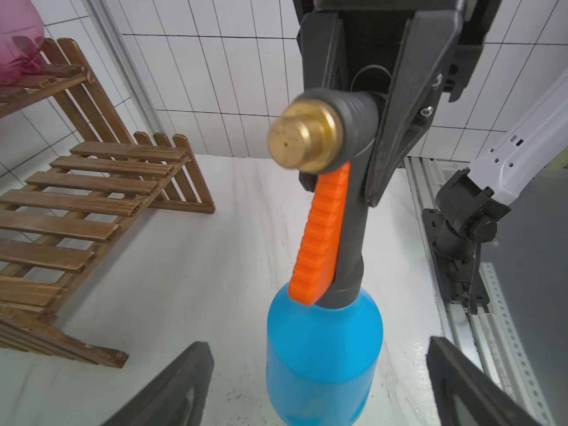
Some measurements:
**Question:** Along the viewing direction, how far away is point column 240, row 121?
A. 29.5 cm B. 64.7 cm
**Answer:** B

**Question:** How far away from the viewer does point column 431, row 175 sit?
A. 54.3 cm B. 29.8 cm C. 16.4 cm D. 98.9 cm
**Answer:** A

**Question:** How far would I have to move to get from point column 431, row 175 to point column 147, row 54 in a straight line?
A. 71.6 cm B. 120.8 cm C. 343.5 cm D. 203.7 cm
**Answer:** A

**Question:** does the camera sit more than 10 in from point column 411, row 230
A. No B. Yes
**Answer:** B

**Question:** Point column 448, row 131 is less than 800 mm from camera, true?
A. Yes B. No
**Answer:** A

